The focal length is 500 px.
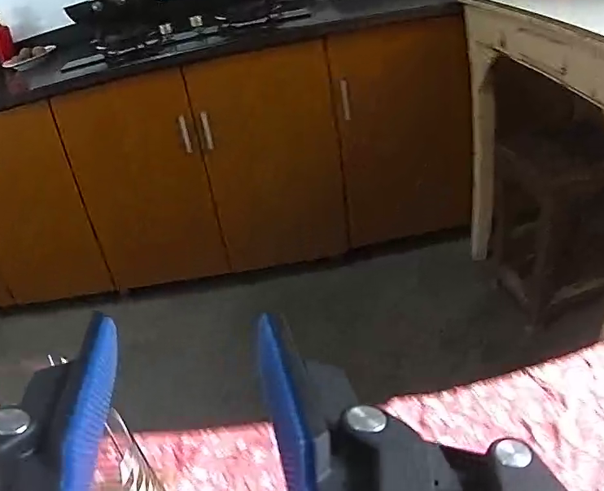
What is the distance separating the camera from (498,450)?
0.078 meters

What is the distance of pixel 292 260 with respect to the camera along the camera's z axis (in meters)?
1.575

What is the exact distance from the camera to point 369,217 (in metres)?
1.530

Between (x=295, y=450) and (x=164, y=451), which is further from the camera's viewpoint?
(x=164, y=451)

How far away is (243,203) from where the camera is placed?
56.48 inches

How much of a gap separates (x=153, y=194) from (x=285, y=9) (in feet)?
2.251

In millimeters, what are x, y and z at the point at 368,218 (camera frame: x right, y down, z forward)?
(205, -80, 1529)

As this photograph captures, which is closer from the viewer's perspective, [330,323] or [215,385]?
[215,385]

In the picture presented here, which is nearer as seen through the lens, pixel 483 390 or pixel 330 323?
pixel 483 390

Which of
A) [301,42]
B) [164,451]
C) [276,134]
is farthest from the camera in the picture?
[276,134]

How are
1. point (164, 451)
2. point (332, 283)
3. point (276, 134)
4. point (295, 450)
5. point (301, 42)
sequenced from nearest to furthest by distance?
point (295, 450)
point (164, 451)
point (301, 42)
point (276, 134)
point (332, 283)

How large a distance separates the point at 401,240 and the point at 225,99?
765mm

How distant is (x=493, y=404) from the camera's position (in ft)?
1.296

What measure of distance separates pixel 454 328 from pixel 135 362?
883mm

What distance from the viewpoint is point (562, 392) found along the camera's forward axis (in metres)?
0.389

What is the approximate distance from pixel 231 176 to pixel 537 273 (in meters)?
0.866

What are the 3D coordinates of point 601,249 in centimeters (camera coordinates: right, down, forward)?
(91.7, 3.2, 131.6)

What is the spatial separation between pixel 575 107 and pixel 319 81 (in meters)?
0.855

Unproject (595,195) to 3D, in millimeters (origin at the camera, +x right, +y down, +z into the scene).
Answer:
(707, -97, 1038)

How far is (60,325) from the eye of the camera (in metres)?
1.483

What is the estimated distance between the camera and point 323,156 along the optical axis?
1389mm

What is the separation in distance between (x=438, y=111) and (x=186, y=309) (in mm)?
953

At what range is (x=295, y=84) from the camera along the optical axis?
1263 mm
